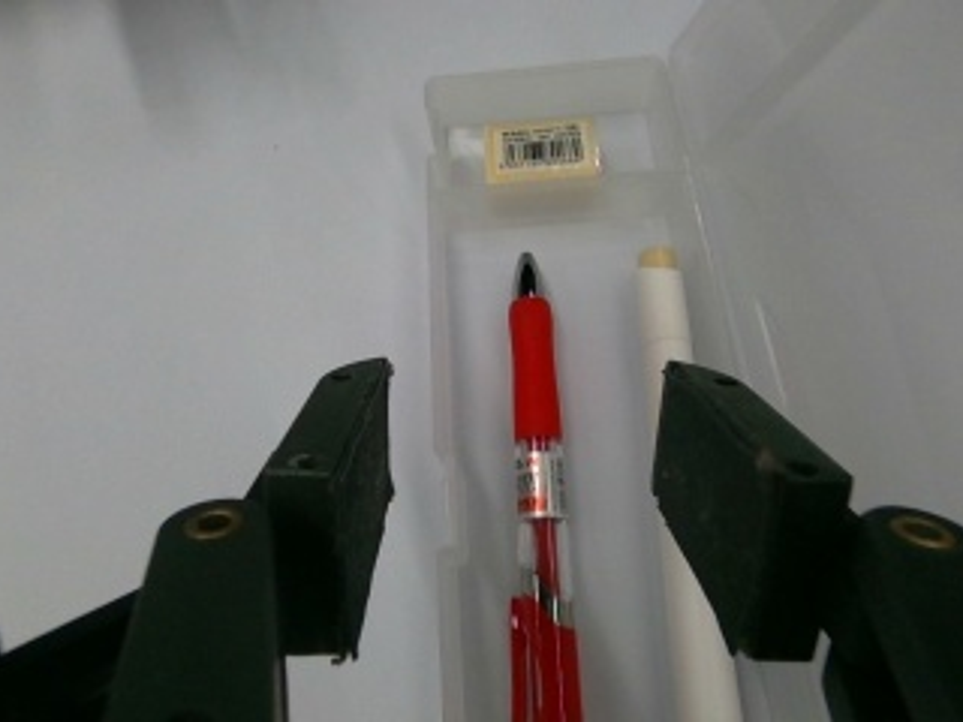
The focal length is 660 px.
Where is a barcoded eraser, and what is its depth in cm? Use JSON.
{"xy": [537, 148], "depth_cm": 19.0}
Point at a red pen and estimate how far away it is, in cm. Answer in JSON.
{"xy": [543, 633], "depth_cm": 14.2}
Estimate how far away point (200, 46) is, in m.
0.242
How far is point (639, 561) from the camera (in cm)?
15.5
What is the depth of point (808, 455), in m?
0.071
